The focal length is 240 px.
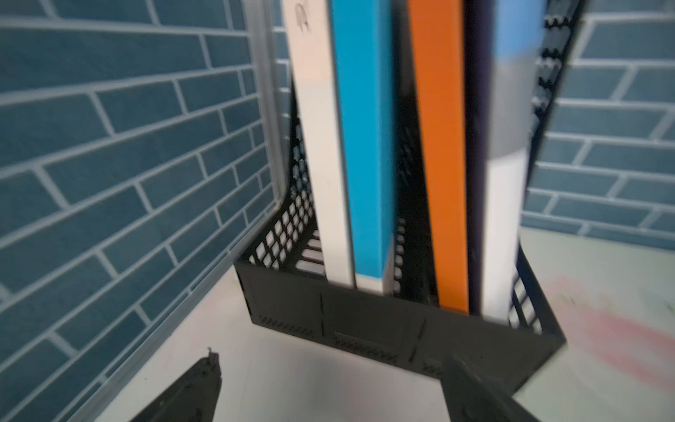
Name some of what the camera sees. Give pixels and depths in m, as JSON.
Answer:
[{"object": "black file holder", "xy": [364, 329], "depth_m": 0.203}]

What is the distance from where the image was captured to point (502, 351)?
16.7 cm

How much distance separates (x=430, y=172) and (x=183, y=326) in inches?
11.24

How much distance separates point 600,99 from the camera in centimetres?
29.8

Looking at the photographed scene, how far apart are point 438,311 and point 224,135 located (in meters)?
0.35

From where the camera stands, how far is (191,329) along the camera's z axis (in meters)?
0.26

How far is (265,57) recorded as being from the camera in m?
0.39

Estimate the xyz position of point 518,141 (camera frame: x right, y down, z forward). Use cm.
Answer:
(9.0, -3.6, 11.3)

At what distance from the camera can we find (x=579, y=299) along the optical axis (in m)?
0.28

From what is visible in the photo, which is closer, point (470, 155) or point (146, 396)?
point (470, 155)

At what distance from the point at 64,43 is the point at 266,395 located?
0.31 metres

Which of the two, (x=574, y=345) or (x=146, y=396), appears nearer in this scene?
(x=146, y=396)

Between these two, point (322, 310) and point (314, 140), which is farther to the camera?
point (322, 310)

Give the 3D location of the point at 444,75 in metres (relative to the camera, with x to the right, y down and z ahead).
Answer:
(0.054, -0.065, 0.114)

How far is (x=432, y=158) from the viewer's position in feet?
0.44

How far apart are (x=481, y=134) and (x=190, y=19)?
34.0 centimetres

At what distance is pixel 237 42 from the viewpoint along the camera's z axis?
1.152 ft

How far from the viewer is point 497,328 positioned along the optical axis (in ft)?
0.52
